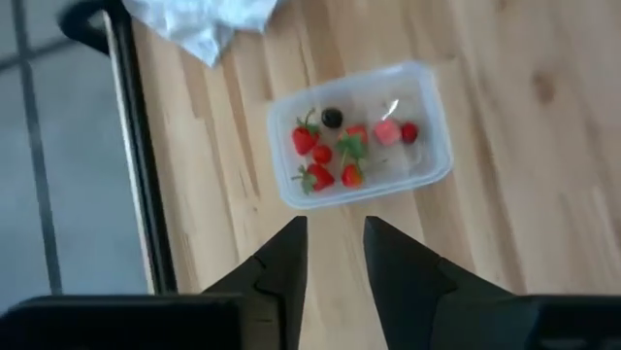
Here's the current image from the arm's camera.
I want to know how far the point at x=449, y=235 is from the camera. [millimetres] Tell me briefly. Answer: The point at x=449, y=235 has a depth from the camera of 340 millimetres.
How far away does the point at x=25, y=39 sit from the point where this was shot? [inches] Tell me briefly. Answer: The point at x=25, y=39 appears at a camera distance of 64.7 inches.
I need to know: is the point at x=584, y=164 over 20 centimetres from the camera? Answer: Yes
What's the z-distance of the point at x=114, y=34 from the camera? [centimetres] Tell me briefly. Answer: In camera coordinates, the point at x=114, y=34 has a depth of 43.6 centimetres.
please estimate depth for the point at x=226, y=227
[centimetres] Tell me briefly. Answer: Seen from the camera, the point at x=226, y=227 lies at a depth of 39.8 centimetres.
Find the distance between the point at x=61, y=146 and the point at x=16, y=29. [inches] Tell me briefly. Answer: The real-world distance between the point at x=61, y=146 and the point at x=16, y=29 is approximately 28.0 inches.
